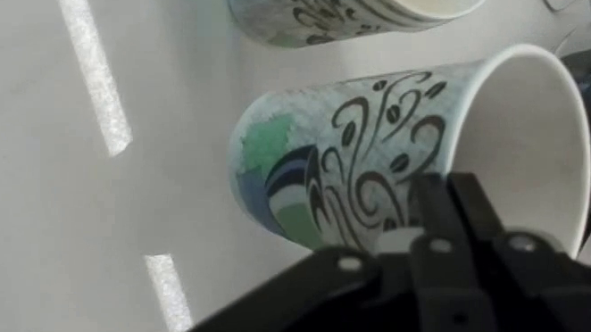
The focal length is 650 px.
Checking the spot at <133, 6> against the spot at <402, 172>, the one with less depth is the spot at <402, 172>.
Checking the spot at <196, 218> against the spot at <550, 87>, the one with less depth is the spot at <550, 87>.
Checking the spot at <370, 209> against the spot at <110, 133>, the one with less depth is the spot at <370, 209>.
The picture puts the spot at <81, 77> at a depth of 31 centimeters.
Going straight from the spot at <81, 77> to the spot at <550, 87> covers 21 centimeters.
